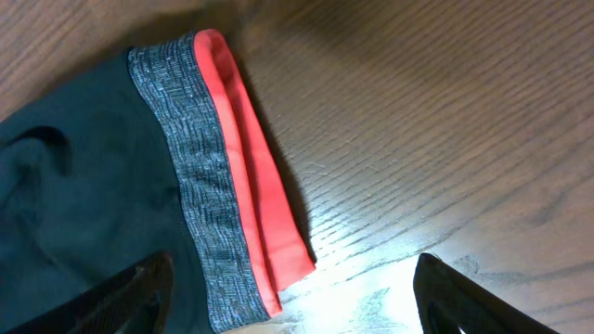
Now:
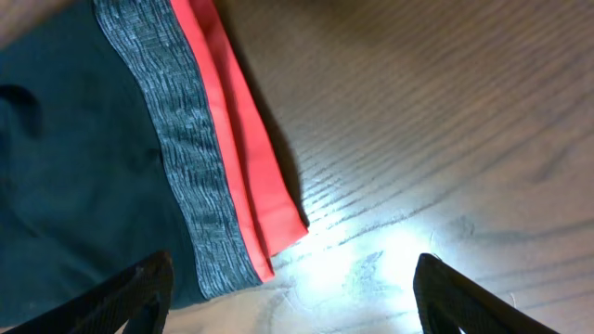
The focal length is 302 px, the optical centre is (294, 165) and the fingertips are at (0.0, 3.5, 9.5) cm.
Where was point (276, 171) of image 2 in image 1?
[286, 210]
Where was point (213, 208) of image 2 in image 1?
[226, 245]
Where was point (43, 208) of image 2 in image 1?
[63, 239]
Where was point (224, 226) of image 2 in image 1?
[236, 263]
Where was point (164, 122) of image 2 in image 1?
[184, 163]
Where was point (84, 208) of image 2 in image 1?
[102, 240]
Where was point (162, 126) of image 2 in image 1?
[182, 167]
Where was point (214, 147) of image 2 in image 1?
[230, 188]
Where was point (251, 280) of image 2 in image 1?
[259, 315]
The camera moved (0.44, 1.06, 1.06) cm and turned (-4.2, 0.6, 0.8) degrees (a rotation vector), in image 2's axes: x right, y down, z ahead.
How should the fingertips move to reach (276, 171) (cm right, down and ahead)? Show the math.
Same point in image 1: (286, 210)
Lens distortion: small
Corrected for the turn = (286, 210) rotated by (4.2, -0.6, -0.8) degrees = (283, 188)
Parallax in y = 188 - 171 = 17 px
Pixels from centre = 188 - 165 = 23 px
Depth = (focal length × move down - pixels from centre × move ahead) / parallax = (302 × 1.06 - 23 × 1.06) / 17 = (320.12 - 24.38) / 17 = 295.74 / 17 = 17.4 cm
Right of the camera = (x - centre x) × depth / focal length = (276 - 294) × 17.4 / 302 = -1.0 cm
Down from the camera = (y - centre y) × depth / focal length = (171 - 165) × 17.4 / 302 = 0.3 cm
Offset = (right, down, depth) - fingertips = (-1.0, 0.3, 17.4) - (0.0, 3.5, 9.5) = (-1.0, -3.2, 7.9) cm
Between the fingers? no
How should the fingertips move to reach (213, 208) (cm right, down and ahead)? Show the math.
Same point in image 1: (226, 245)
Lens distortion: small
Corrected for the turn = (226, 245) rotated by (4.2, -0.6, -0.8) degrees = (225, 223)
Parallax in y = 223 - 208 = 15 px
Pixels from centre = 223 - 165 = 58 px
Depth = (focal length × move down - pixels from centre × move ahead) / parallax = (302 × 1.06 - 58 × 1.06) / 15 = (320.12 - 61.48) / 15 = 258.64 / 15 = 17.2 cm
Right of the camera = (x - centre x) × depth / focal length = (213 - 294) × 17.2 / 302 = -4.6 cm
Down from the camera = (y - centre y) × depth / focal length = (208 - 165) × 17.2 / 302 = 2.4 cm
Offset = (right, down, depth) - fingertips = (-4.6, 2.4, 17.2) - (0.0, 3.5, 9.5) = (-4.6, -1.1, 7.7) cm
Between the fingers? no
